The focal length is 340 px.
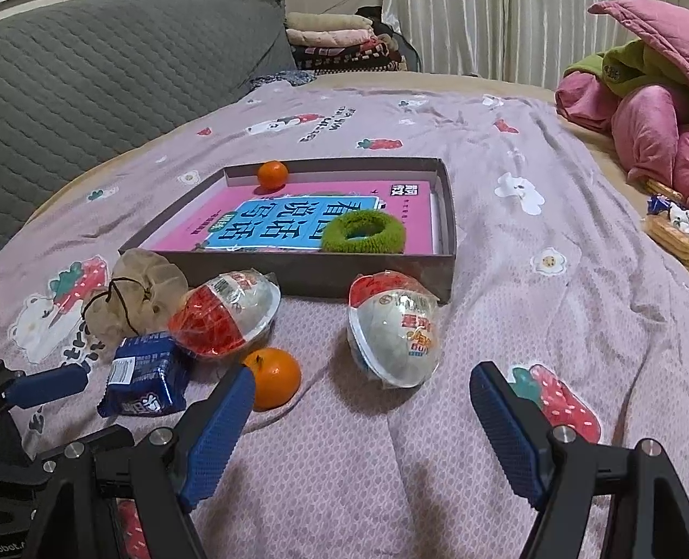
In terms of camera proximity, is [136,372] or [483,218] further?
[483,218]

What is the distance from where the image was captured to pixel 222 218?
36.6 cm

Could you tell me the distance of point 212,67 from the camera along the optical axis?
1058 millimetres

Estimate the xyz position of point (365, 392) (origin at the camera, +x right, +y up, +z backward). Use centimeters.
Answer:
(1.1, -6.4, -18.1)

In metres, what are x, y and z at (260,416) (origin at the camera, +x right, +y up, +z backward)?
(-0.047, -0.076, -0.172)

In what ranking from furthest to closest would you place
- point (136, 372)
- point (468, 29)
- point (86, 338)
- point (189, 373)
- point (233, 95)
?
point (468, 29)
point (233, 95)
point (86, 338)
point (189, 373)
point (136, 372)

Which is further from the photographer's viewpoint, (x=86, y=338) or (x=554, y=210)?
(x=554, y=210)

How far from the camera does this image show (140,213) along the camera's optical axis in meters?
0.412

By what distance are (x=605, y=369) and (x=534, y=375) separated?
0.209 ft

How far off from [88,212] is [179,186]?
0.190 meters

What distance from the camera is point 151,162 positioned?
1.973 ft

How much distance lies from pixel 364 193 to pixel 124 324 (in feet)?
0.930

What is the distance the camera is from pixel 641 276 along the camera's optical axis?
0.213 metres

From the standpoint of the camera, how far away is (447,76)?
1.314 metres

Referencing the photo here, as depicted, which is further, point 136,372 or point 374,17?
point 374,17

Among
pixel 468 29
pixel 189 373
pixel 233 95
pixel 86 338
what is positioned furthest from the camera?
pixel 468 29

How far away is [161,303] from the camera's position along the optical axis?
0.225 m

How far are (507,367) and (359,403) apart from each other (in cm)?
8.6

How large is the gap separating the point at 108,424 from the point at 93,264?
22.4 centimetres

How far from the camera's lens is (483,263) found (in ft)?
0.799

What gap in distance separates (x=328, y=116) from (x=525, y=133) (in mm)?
429

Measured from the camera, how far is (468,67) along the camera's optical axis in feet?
7.151

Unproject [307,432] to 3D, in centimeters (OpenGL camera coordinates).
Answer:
(-2.0, -8.1, -16.3)
